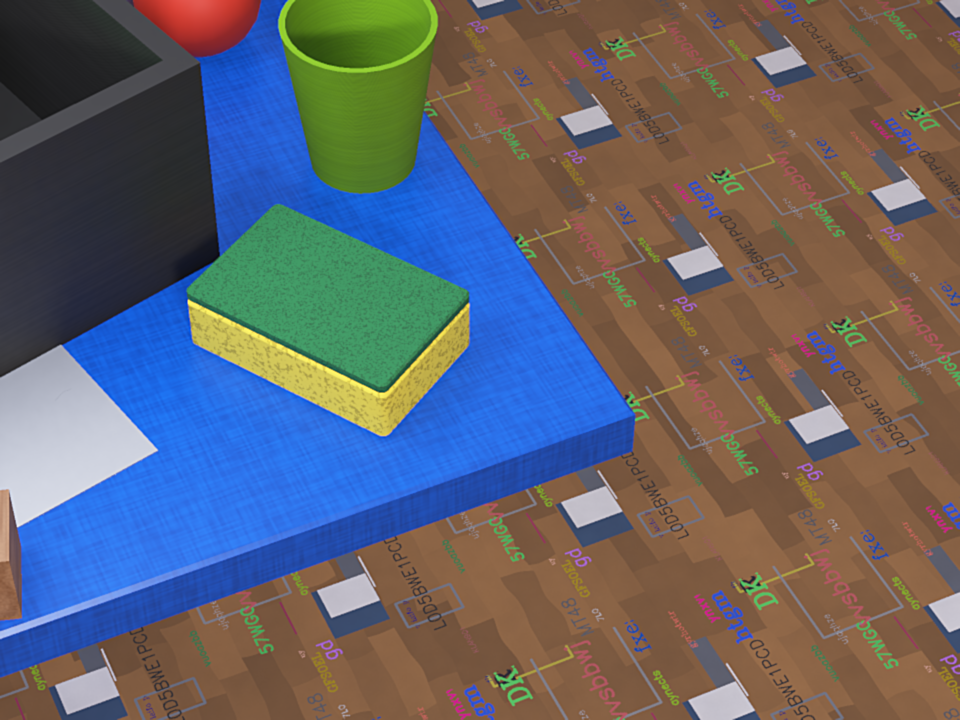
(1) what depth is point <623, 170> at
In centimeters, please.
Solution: about 207.5cm
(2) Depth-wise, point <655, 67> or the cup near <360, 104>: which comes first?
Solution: the cup near <360, 104>
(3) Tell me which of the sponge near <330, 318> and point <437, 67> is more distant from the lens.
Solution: point <437, 67>
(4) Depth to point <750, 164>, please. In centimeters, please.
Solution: about 208.2cm
